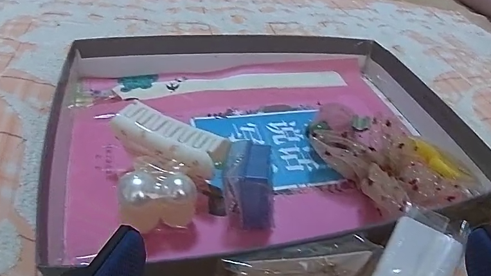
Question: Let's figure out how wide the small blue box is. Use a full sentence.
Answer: The small blue box has a width of 26 millimeters.

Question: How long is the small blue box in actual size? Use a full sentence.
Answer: A ruler laid along the small blue box would read about 52 millimeters.

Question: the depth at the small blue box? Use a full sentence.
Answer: The range from the camera to the small blue box is 211 millimeters.

